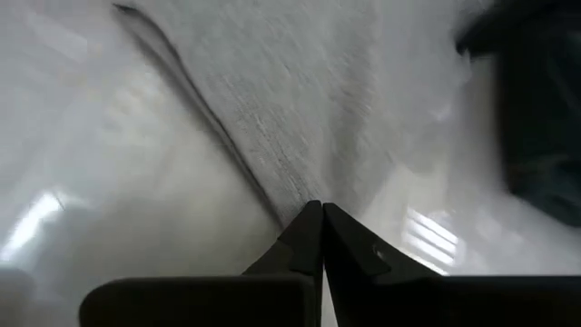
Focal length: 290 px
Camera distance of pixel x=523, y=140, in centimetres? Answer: 19.4 cm
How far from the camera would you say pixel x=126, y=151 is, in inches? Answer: 3.7 in
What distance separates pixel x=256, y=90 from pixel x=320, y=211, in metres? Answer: 0.053 m
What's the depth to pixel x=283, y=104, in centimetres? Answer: 11.8 cm
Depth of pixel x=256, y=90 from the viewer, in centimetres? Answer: 11.5 cm
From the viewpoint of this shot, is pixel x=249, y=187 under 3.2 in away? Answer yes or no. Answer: no
